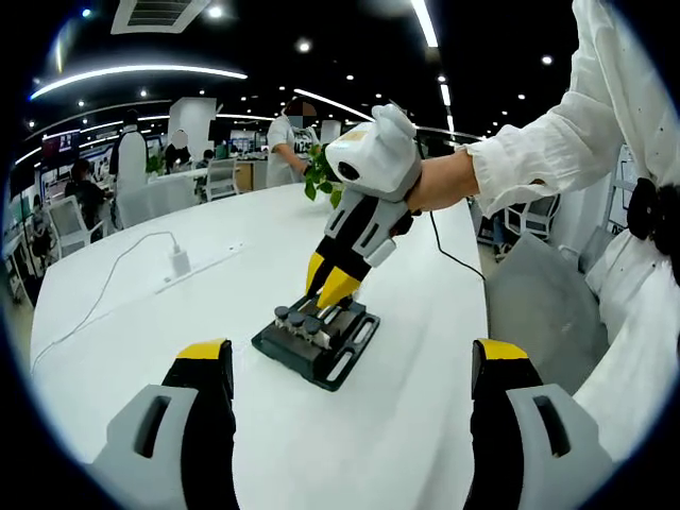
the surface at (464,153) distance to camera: 0.205 meters
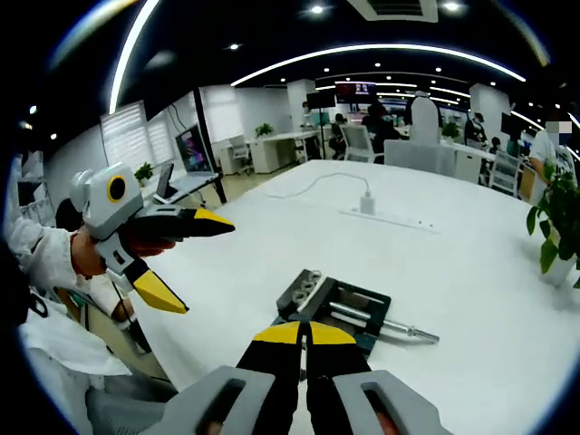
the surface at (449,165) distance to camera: 0.828 meters
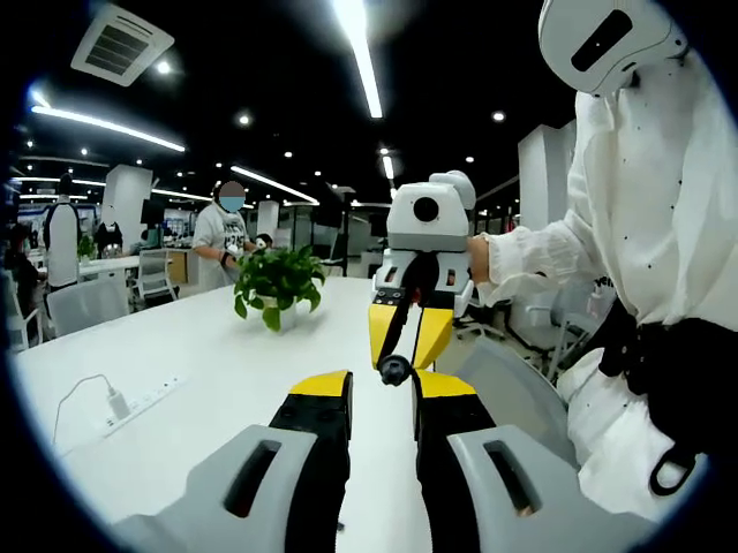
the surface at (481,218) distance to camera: 5.042 meters
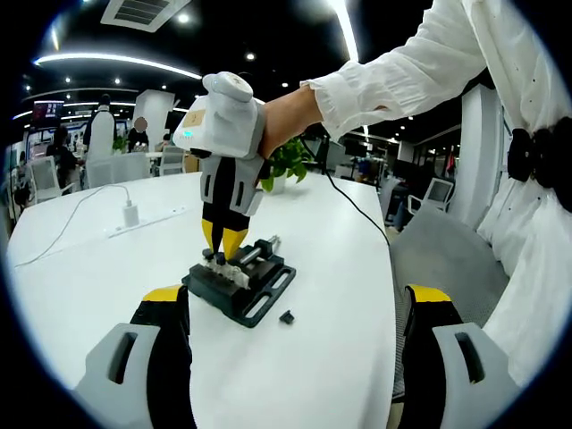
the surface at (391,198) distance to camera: 2.740 meters
